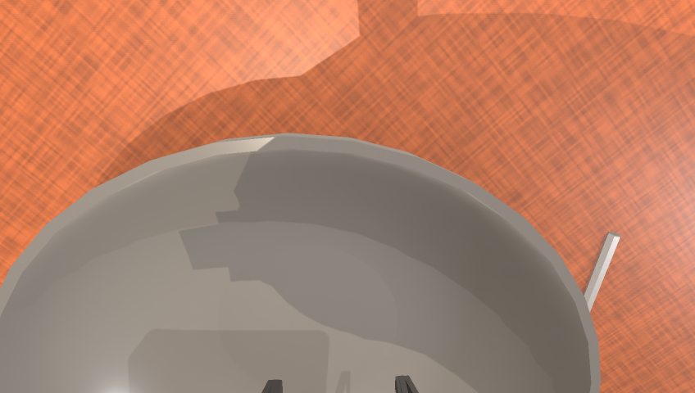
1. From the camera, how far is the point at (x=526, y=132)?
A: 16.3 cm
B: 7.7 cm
A: 16.3 cm
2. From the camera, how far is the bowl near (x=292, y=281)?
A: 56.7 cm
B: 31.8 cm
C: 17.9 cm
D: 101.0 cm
C: 17.9 cm
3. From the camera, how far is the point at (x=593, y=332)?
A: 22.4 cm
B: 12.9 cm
B: 12.9 cm
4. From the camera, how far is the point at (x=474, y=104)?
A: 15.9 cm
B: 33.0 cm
A: 15.9 cm
